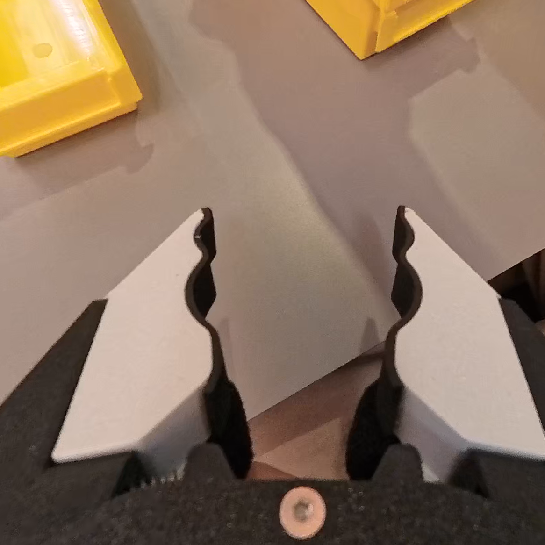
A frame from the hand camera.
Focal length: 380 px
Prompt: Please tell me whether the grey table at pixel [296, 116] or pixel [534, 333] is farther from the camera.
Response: the grey table at pixel [296, 116]

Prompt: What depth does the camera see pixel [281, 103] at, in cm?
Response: 24 cm

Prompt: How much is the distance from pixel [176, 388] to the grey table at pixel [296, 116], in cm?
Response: 21 cm

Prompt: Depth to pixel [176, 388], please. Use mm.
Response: 74 mm

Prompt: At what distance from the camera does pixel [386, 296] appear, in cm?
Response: 20 cm

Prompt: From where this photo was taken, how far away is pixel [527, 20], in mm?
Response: 241 mm

